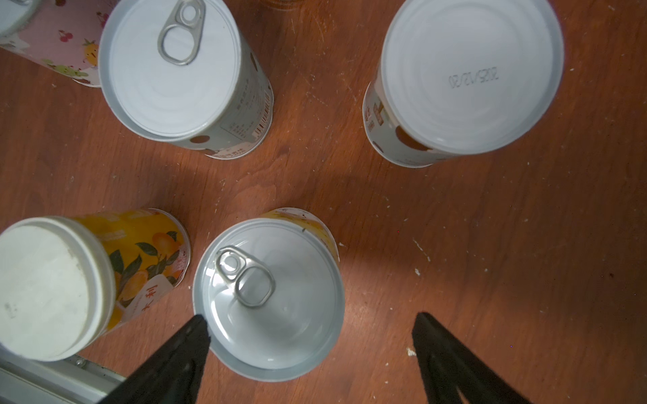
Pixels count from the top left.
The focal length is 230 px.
How far away from the viewer does the plain-topped pale can @ (469, 76) sit in mm? A rough figure will do.
101 mm
What is the Euclidean distance from the gripper fingertips to the yellow can @ (270, 297) in mm? A rough figure will do.
26 mm
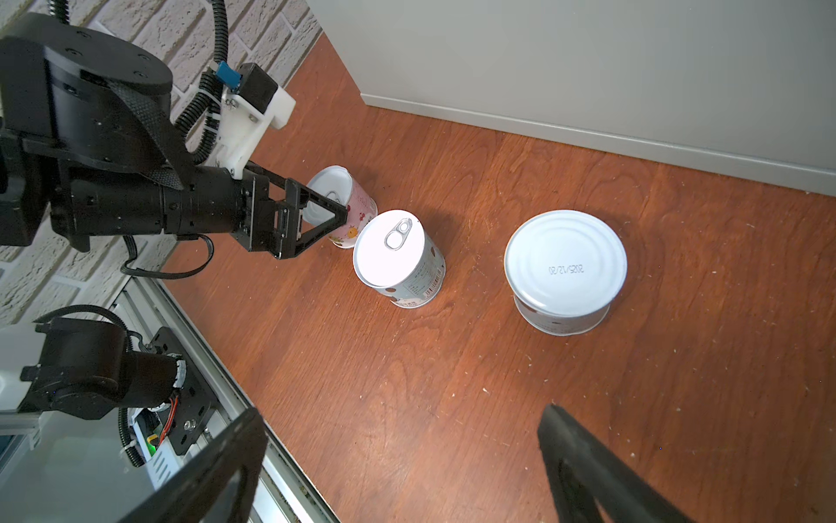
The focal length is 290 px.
How far away from the viewer does the pink-labelled can @ (361, 210) sit in mm? A rough figure will do.
341 mm
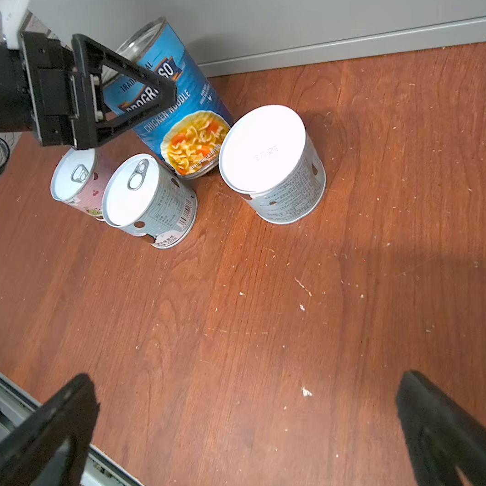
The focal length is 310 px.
How far away from the viewer does the soup can @ (186, 108) sit in mm? A rough figure will do.
266 mm
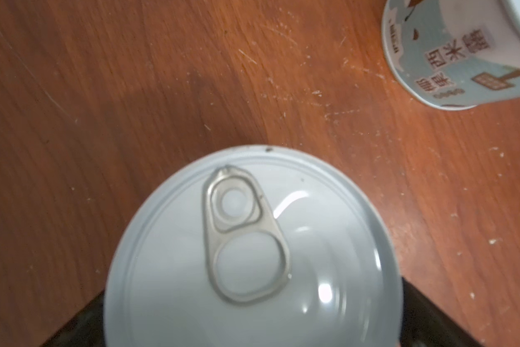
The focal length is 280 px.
How far away from the viewer does the tab can @ (252, 266) sit in mm? A rough figure will do.
73 mm
